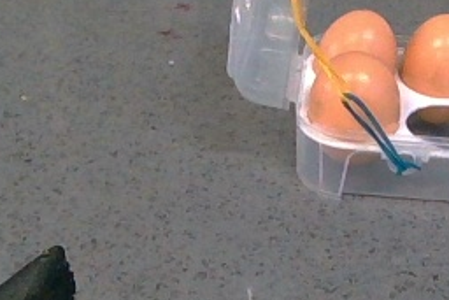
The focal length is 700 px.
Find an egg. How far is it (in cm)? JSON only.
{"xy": [363, 32], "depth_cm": 34.6}
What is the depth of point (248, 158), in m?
0.349
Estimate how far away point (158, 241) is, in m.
0.296
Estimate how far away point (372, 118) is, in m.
0.298
